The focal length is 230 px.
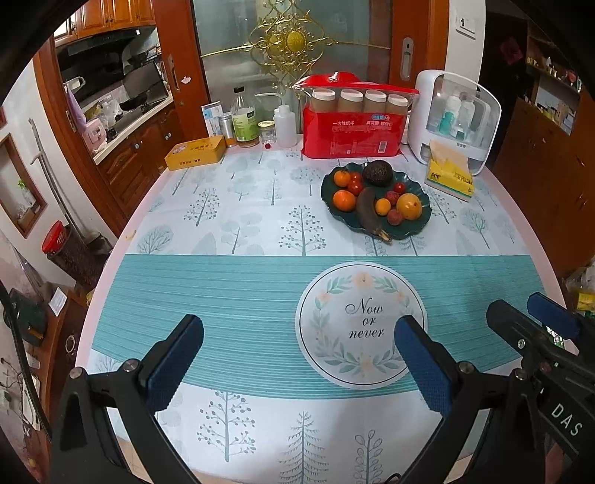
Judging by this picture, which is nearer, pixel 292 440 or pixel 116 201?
pixel 292 440

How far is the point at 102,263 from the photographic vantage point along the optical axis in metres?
1.069

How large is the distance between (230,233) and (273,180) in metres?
0.185

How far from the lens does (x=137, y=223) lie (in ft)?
1.560

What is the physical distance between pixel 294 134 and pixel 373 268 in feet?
1.534

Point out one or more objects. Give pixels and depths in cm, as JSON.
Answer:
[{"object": "yellow tin", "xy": [195, 153], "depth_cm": 58.1}, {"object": "white storage box", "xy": [457, 115], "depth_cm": 45.7}, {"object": "dark green plate", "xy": [420, 223], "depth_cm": 39.5}, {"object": "avocado", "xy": [378, 173], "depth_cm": 46.0}, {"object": "dark banana", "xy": [368, 212], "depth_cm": 38.0}, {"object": "yellow tissue pack", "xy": [448, 175], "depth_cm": 45.3}]

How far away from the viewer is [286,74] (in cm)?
56.1

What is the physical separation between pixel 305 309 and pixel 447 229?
0.348 metres

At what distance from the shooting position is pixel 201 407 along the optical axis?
0.796 feet

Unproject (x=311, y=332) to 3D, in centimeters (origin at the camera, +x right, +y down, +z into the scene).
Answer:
(2.2, 11.3, 31.0)

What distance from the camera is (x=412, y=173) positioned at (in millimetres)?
537

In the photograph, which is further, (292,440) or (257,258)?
(257,258)

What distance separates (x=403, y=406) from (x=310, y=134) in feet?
1.924

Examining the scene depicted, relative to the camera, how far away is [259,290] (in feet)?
1.163

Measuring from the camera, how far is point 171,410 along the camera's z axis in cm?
23.5

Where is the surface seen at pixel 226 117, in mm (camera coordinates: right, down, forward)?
(-212, -410, 588)

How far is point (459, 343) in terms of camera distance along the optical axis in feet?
0.893

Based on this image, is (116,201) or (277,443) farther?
(116,201)
